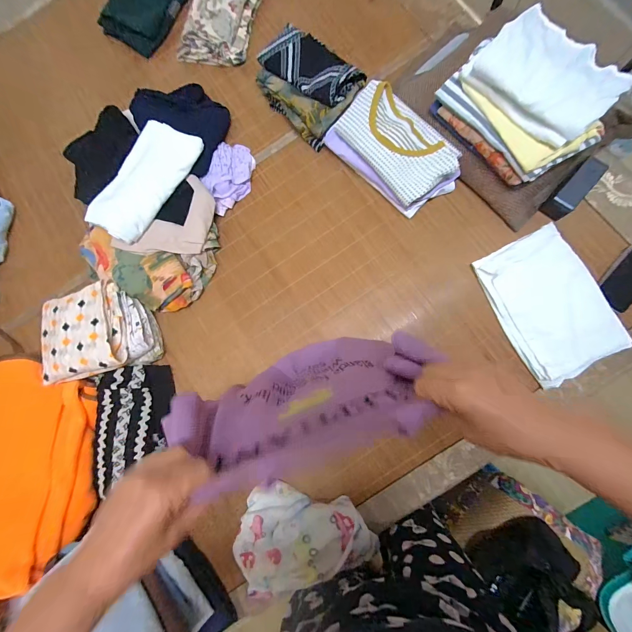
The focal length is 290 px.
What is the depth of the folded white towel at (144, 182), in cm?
66.6
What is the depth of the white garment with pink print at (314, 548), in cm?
59.3
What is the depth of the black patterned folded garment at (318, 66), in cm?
68.4
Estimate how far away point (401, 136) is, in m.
0.625
